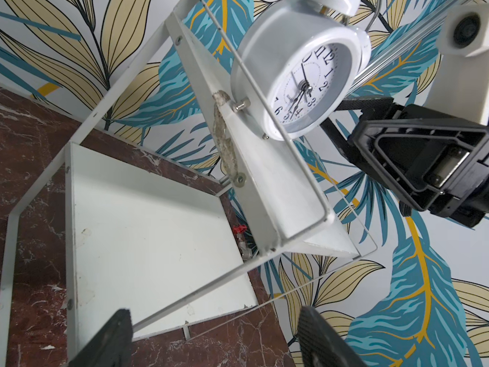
hand-frame displacement to the clock at pixel column 303, row 53 ... 0.056 m to the right, 0.085 m up, 0.108 m forward.
